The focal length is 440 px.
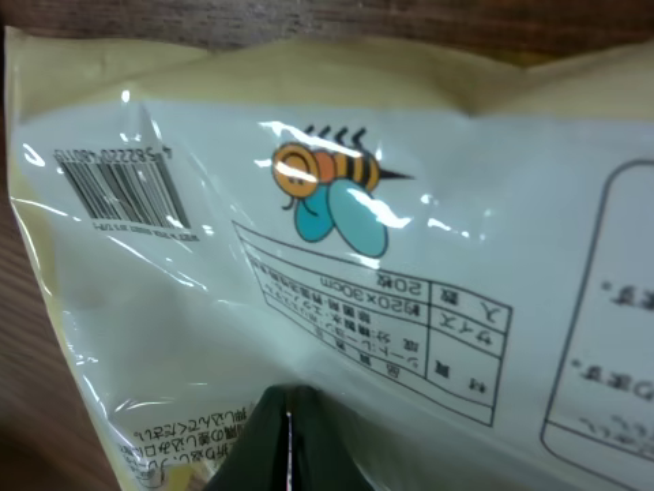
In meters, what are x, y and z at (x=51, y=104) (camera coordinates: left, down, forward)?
(0.060, -0.031, 0.091)

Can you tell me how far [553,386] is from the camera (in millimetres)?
64

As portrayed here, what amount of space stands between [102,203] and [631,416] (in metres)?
0.097

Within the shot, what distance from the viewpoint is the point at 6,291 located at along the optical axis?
6.48 inches

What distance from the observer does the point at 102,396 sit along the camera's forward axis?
107mm

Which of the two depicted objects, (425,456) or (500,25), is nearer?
(500,25)

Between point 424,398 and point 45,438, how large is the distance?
0.212 metres

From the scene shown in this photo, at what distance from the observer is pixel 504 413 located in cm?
7.1

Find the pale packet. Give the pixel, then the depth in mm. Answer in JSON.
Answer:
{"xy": [308, 273], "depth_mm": 75}

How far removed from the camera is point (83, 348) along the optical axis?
0.346ft

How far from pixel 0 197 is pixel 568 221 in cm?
16.5

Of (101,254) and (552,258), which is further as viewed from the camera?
(101,254)

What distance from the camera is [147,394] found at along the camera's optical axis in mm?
106

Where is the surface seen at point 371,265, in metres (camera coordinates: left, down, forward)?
(-0.007, 0.003, 0.070)

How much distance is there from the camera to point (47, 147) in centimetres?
8.9

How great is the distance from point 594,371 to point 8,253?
0.586 ft

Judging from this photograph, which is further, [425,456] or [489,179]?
[425,456]

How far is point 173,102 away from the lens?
0.075 meters
